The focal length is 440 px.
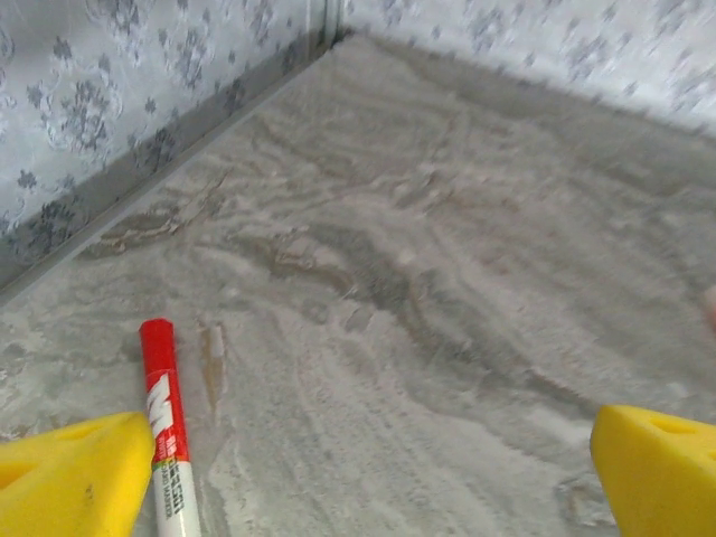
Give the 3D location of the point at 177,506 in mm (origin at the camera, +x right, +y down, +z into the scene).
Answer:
(-74, 95, 174)

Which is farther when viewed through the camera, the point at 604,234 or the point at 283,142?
the point at 283,142

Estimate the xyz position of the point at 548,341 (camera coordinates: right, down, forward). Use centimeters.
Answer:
(11.2, 4.4, 26.5)

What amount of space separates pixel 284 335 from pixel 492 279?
0.142m

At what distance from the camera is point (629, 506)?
82 mm

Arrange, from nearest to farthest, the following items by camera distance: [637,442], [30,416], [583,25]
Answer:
1. [637,442]
2. [30,416]
3. [583,25]

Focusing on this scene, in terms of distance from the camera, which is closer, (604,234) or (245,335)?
(245,335)

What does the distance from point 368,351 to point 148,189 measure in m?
0.198

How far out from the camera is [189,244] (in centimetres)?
28.2

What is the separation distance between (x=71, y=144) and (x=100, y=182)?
0.040 metres

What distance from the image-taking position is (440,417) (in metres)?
0.225

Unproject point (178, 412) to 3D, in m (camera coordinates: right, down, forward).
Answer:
(-0.085, 0.065, 0.199)

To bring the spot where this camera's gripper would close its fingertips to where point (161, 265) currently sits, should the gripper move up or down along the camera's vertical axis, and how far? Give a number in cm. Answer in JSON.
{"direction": "up", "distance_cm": 3.7}

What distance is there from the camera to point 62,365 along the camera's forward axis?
0.719 ft

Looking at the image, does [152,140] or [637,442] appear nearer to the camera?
[637,442]

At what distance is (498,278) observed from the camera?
0.295m

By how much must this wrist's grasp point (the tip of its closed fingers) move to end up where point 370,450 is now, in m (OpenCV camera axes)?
(0.002, 0.052, 0.117)

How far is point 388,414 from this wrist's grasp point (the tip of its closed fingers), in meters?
0.137

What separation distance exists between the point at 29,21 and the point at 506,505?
1.206 ft

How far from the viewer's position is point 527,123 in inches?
17.33

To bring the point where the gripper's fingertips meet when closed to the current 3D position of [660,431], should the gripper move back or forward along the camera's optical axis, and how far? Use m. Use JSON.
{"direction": "back", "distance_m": 0.017}

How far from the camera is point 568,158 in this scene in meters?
0.407

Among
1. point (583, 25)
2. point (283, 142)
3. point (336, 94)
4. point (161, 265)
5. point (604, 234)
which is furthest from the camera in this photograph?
point (583, 25)

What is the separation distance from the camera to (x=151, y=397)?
0.202 m

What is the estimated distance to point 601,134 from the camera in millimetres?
444

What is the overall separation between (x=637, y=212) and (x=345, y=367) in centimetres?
28.7

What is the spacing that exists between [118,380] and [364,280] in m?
0.146
